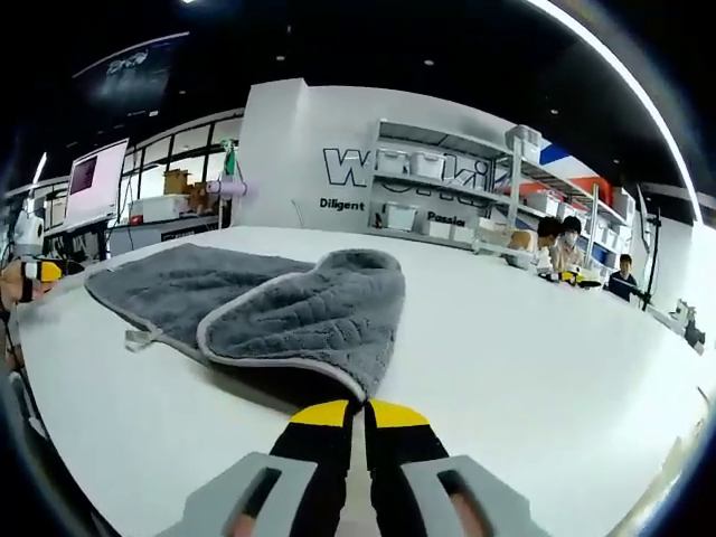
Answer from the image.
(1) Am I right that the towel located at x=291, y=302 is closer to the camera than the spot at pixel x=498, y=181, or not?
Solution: Yes.
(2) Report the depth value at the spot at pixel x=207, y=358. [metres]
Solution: From the lens, the spot at pixel x=207, y=358 is about 0.14 m away.
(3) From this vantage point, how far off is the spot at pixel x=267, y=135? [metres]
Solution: The camera is separated from the spot at pixel x=267, y=135 by 2.19 m.
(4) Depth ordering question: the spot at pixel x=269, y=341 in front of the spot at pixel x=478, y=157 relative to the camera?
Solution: Yes.
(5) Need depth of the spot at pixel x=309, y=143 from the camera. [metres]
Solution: The distance between the lens and the spot at pixel x=309, y=143 is 2.36 m.
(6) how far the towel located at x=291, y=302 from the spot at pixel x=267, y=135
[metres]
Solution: As the crow flies, the towel located at x=291, y=302 to the spot at pixel x=267, y=135 is 2.85 m.
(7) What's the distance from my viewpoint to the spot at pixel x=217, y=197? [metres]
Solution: From where the picture was taken, the spot at pixel x=217, y=197 is about 2.27 m away.
